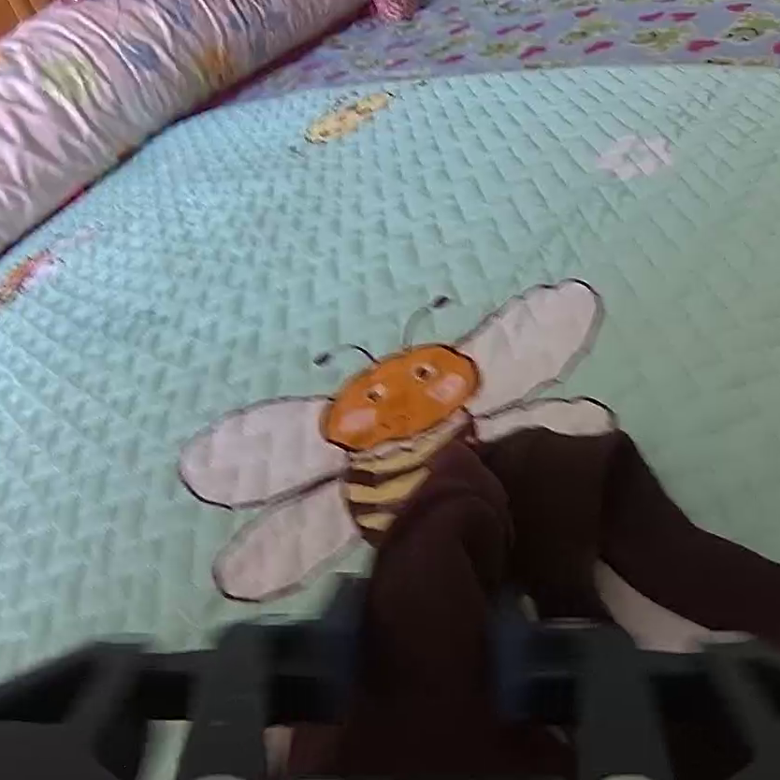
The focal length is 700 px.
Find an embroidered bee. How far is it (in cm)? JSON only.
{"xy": [334, 467], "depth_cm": 25.5}
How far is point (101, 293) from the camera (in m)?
0.49
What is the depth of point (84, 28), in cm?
72.2
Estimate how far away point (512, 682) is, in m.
0.09
